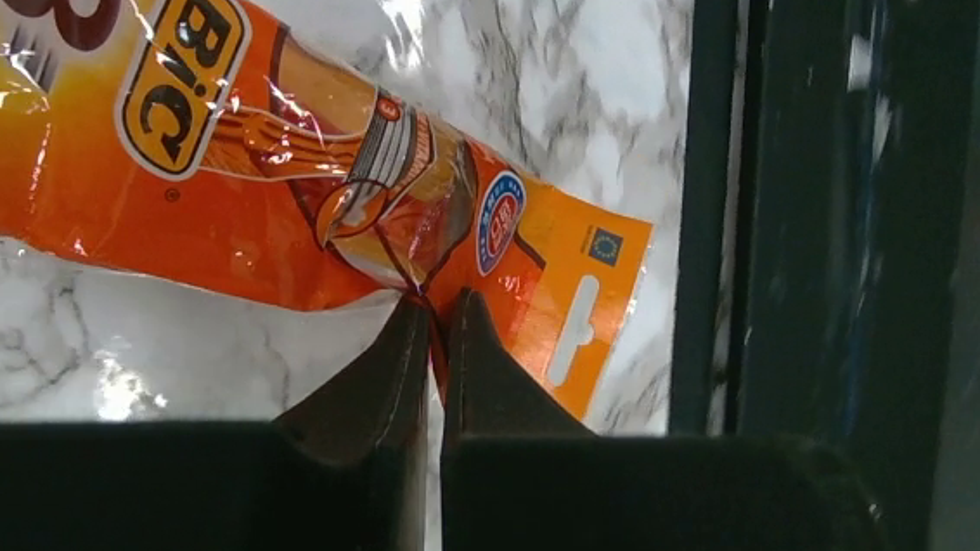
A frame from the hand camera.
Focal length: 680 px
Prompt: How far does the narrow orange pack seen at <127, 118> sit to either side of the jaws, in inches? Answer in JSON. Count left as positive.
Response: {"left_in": 2.0}

